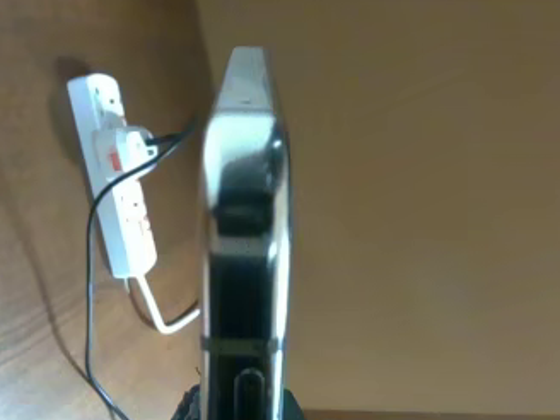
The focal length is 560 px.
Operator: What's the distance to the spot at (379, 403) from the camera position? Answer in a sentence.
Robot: The camera depth at the spot at (379, 403) is 95.0 cm.
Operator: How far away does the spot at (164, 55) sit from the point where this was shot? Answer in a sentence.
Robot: The spot at (164, 55) appears at a camera distance of 75.3 cm.
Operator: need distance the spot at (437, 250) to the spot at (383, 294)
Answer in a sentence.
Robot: The estimated distance from the spot at (383, 294) to the spot at (437, 250) is 11.4 cm.
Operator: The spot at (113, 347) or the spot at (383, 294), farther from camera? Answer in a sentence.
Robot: Ranking the spot at (113, 347) and the spot at (383, 294) by depth, the farther comes out as the spot at (383, 294).
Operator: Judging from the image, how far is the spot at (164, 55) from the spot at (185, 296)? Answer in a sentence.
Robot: The actual distance between the spot at (164, 55) and the spot at (185, 296) is close to 32.7 cm.
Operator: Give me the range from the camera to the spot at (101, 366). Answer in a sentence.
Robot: In this image, the depth of the spot at (101, 366) is roughly 51.6 cm.
